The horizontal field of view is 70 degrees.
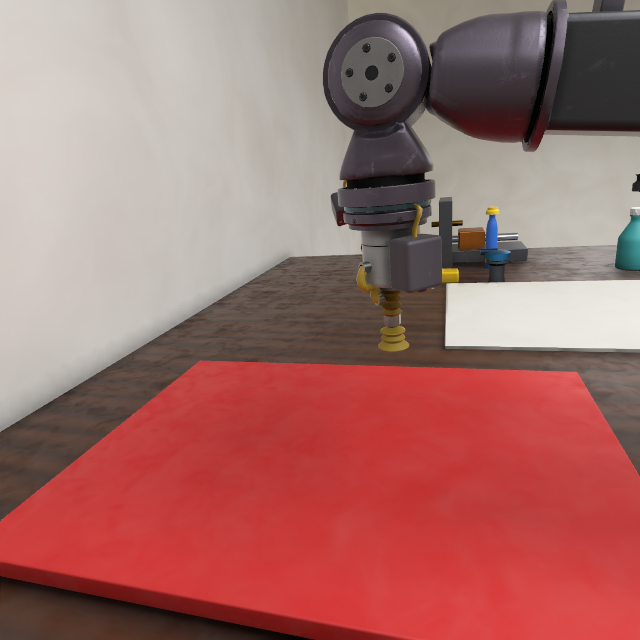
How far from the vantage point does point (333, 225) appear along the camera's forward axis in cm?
240.1

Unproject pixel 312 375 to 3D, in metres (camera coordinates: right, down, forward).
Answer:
(-0.011, 0.079, 0.649)

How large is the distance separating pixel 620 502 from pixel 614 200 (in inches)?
166.21

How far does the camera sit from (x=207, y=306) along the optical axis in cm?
115.2

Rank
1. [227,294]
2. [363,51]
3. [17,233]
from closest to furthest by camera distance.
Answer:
[363,51], [17,233], [227,294]

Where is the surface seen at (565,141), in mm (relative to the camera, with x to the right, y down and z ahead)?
(2013, -1464, 3744)

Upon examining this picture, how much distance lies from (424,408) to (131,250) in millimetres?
638

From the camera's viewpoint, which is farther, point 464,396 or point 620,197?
point 620,197

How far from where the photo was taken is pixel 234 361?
790mm

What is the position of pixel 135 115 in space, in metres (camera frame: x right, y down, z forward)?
(-0.358, -0.397, 0.887)

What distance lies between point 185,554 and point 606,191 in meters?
4.408

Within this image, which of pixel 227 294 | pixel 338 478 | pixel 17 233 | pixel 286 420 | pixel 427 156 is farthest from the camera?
pixel 227 294

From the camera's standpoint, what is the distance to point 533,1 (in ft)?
11.504

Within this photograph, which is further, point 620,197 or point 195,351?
point 620,197

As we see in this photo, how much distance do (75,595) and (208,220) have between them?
0.930m

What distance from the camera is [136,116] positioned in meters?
0.889

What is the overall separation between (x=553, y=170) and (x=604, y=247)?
9.282ft

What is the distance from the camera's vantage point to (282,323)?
97.0 centimetres

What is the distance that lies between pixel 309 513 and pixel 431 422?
185mm

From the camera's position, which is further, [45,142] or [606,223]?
[606,223]

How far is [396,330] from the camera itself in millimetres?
359

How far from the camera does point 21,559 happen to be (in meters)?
0.365

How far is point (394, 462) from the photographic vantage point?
0.443 m
